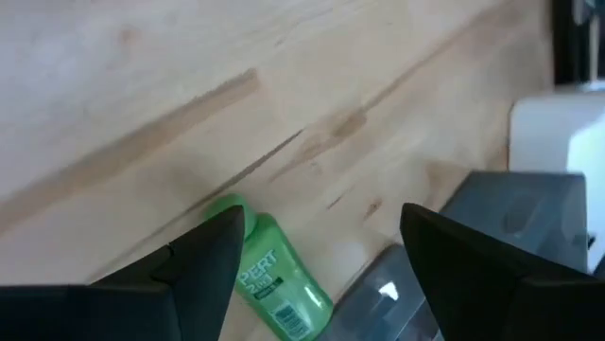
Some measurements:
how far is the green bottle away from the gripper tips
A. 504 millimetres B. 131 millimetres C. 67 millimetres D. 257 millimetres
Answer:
C.
